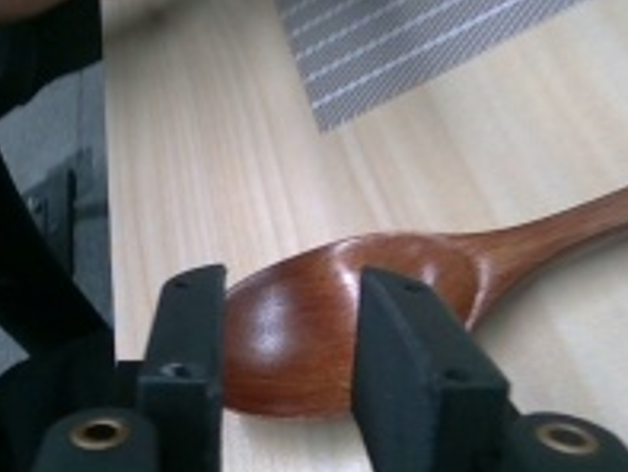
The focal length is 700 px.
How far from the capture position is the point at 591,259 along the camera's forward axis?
0.151 metres

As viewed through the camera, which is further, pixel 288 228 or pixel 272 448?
pixel 288 228

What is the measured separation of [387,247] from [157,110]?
5.04 inches

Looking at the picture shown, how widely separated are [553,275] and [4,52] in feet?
0.880

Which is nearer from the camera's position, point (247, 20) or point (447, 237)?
point (447, 237)

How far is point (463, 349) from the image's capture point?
80 mm

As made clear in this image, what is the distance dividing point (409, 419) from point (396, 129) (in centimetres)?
12.5

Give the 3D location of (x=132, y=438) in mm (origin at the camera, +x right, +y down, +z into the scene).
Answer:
(-18, 20, 66)

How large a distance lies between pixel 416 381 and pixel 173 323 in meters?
0.029

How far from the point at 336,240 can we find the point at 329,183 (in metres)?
0.020

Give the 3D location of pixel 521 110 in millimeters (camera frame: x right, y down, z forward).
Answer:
(50, -31, 181)

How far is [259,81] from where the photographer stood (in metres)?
0.233

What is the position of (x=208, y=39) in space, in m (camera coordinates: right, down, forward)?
(-0.040, -0.073, 0.260)

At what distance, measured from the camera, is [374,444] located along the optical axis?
94mm

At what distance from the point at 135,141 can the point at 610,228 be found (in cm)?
16.0

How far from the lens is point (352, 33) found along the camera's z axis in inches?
8.85

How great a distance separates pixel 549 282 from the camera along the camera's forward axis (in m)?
0.152

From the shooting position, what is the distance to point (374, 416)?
0.094m

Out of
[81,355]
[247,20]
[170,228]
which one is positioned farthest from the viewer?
[81,355]

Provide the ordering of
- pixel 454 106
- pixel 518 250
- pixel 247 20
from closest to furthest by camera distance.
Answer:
pixel 518 250, pixel 454 106, pixel 247 20

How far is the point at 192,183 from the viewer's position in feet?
0.715

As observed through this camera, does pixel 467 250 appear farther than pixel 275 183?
No

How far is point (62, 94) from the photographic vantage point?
1641mm
